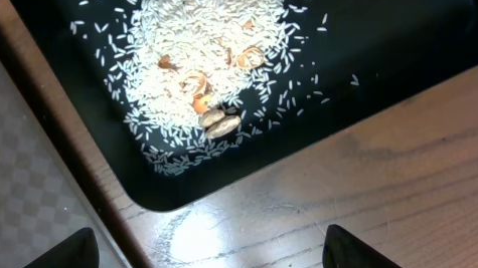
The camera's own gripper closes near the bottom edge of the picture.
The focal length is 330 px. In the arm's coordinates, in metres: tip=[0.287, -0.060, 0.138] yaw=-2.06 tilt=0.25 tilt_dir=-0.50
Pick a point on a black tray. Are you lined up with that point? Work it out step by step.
Black tray: pixel (430, 13)
Spot straight below the gripper: (204, 146)
Offset right in the picture ≈ 0.151 m
Offset up in the picture ≈ 0.094 m
Picture right, in the arm's axes = (cos(yaw), sin(yaw)) = (cos(-2.06), sin(-2.06)) = (-0.470, -0.883)
Picture up, in the arm's axes = (-sin(yaw), cos(yaw)) = (0.883, -0.470)
Move = offset right * picture right + offset up * picture up = 0.151 * (-0.470, -0.883) + 0.094 * (0.883, -0.470) = (0.012, -0.178) m
New position = tip + move = (0.287, -0.060) + (0.012, -0.178) = (0.299, -0.238) m
Distance to move = sqrt(0.012^2 + (-0.178)^2) = 0.178 m
Lined up (within 0.02 m)? 0.178 >= 0.02, so no
